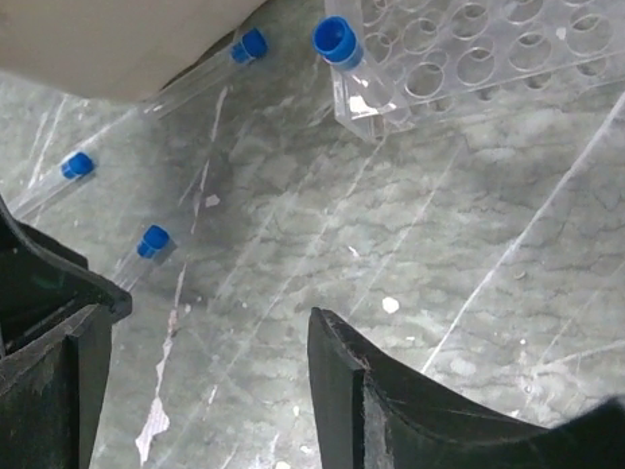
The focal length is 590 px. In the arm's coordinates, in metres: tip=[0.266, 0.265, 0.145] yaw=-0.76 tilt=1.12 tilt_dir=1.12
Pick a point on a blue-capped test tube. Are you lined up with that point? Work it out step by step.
Blue-capped test tube: at (247, 50)
Going straight down, the gripper lands at: (383, 332)
Error right in the picture ≈ -0.060 m
Error up in the picture ≈ 0.146 m
Picture right, in the arm's axes = (cos(yaw), sin(yaw)) = (cos(-0.76), sin(-0.76)) = (0.725, -0.689)
Picture up, in the arm's axes = (-sin(yaw), cos(yaw)) = (0.689, 0.725)
Move = error right × picture right + error up × picture up = -0.060 × (0.725, -0.689) + 0.146 × (0.689, 0.725) = (0.057, 0.147) m
New position = tip + move = (0.266, 0.265) + (0.057, 0.147) = (0.323, 0.412) m
Distance to move = √(0.057² + 0.147²) = 0.158 m
Lined up (within 0.02 m)? 0.158 ≥ 0.02, so no
